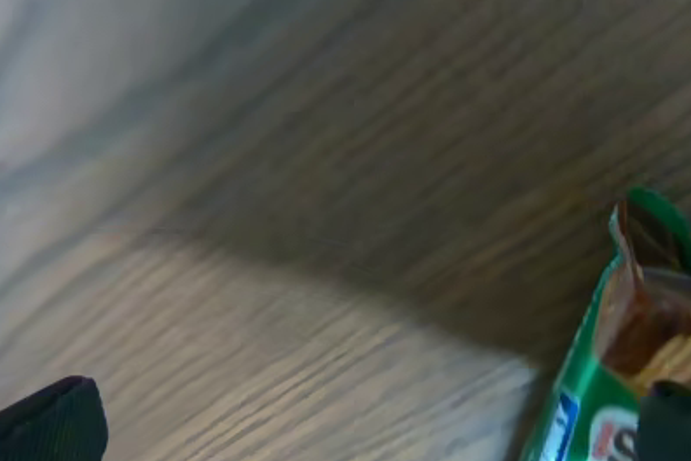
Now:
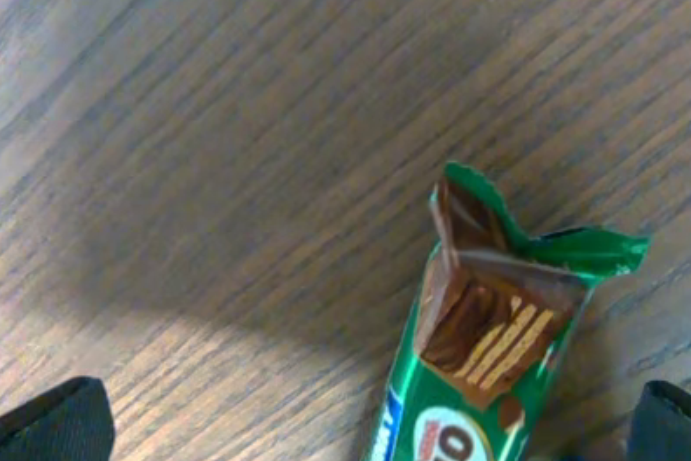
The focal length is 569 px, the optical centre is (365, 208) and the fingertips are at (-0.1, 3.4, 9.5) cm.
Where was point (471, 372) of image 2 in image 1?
[650, 378]
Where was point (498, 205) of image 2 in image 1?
[679, 228]
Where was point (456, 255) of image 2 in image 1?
[640, 271]
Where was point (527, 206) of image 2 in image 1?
out of view
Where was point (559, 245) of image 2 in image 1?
out of view
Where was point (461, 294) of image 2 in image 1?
[645, 306]
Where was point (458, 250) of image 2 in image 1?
[641, 266]
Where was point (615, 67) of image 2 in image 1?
out of view
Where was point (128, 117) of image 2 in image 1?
[325, 128]
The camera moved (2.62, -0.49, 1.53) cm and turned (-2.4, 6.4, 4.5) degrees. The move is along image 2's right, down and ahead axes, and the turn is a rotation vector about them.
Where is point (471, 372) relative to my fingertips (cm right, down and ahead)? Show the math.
Match in image 1: (650, 378)
Lens distortion: small
Without the rotation = (650, 378) rotated by (2.4, -6.4, -4.5) degrees = (583, 326)
Disparity in x = 583 - 471 = 112 px
Pixels from centre = 583 - 365 = 218 px
Depth = (focal length × move right - pixels from centre × move ahead) / disparity = (569 × 2.62 - 218 × 1.53) / 112 = (1490.78 - 333.54) / 112 = 1157.24 / 112 = 10.3 cm
Right of the camera = (x - centre x) × depth / focal length = (471 - 365) × 10.3 / 569 = 1.9 cm
Down from the camera = (y - centre y) × depth / focal length = (372 - 208) × 10.3 / 569 = 3.0 cm
Offset = (right, down, depth) - fingertips = (1.9, 3.0, 10.3) - (-0.1, 3.4, 9.5) = (2.0, -0.4, 0.8) cm
If I closed now, would that point be between the fingertips? maybe
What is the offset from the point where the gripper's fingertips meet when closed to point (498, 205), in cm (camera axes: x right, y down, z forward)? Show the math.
Match in image 1: (679, 228)
Lens distortion: small
Without the rotation = (679, 228) rotated by (2.4, -6.4, -4.5) degrees = (600, 183)
Disparity in x = 600 - 498 = 102 px
Pixels from centre = 600 - 365 = 235 px
Depth = (focal length × move right - pixels from centre × move ahead) / disparity = (569 × 2.62 - 235 × 1.53) / 102 = (1490.78 - 359.55) / 102 = 1131.23 / 102 = 11.1 cm
Right of the camera = (x - centre x) × depth / focal length = (498 - 365) × 11.1 / 569 = 2.6 cm
Down from the camera = (y - centre y) × depth / focal length = (205 - 208) × 11.1 / 569 = -0.1 cm
Offset = (right, down, depth) - fingertips = (2.6, -0.1, 11.1) - (-0.1, 3.4, 9.5) = (2.7, -3.5, 1.6) cm
If I closed now, would that point be between the fingertips? no
